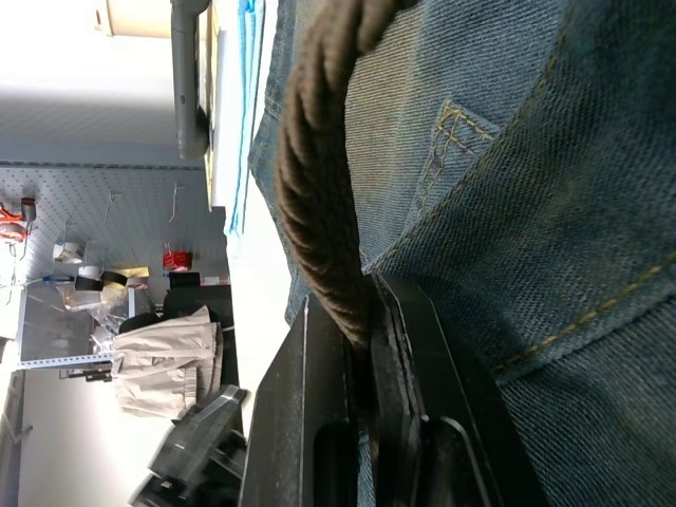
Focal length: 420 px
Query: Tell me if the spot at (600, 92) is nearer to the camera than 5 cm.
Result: no
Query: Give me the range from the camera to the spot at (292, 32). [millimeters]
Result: approximately 286 mm
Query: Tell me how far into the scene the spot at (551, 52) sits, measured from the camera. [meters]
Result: approximately 0.082 m
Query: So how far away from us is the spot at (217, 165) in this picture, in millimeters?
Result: approximately 553 mm
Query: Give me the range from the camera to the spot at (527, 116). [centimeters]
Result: approximately 8.0 cm
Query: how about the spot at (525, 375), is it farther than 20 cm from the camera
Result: no
